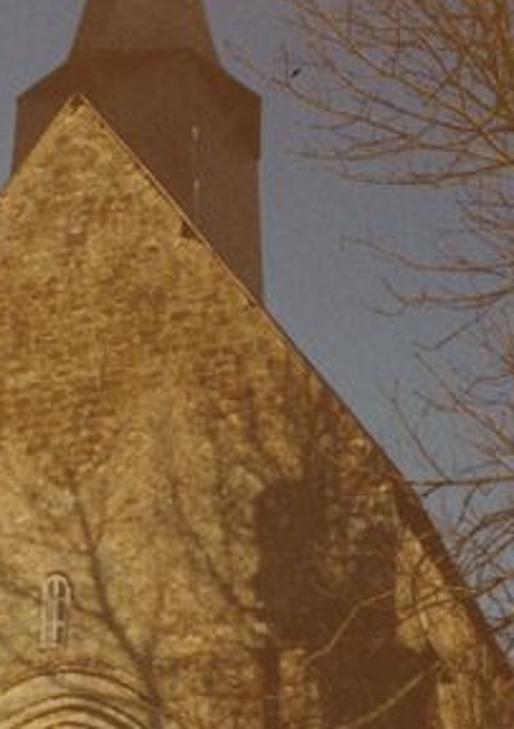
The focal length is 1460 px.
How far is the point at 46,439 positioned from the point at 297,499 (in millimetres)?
2893

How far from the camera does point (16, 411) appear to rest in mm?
15574

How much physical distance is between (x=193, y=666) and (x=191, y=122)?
1037 centimetres

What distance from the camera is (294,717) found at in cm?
1279

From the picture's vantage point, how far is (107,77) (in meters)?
22.6

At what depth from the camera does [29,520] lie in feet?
48.8

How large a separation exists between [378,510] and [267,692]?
6.67 ft

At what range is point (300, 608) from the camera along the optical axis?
13.6 metres

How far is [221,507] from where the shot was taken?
14.4 m

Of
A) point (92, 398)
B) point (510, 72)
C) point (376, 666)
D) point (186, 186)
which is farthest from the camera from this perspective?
point (186, 186)

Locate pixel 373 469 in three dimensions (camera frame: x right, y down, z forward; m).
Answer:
(1.12, 1.02, 14.08)

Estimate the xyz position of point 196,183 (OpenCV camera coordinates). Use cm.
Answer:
(-87, -254, 2108)

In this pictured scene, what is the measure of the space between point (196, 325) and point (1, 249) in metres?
2.76

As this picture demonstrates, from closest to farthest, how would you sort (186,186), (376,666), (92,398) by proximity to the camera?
(376,666), (92,398), (186,186)

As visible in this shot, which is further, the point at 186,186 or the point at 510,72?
the point at 186,186

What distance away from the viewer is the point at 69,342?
15849 millimetres

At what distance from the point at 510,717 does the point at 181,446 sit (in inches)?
203

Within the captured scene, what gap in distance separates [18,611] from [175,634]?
5.63 feet

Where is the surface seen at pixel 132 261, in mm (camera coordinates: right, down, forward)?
(-1365, -1110, 16132)

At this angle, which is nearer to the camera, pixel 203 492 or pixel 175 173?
pixel 203 492

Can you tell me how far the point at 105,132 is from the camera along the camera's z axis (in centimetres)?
1713

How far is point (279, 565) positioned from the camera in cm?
1383

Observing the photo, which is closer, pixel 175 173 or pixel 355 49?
pixel 355 49
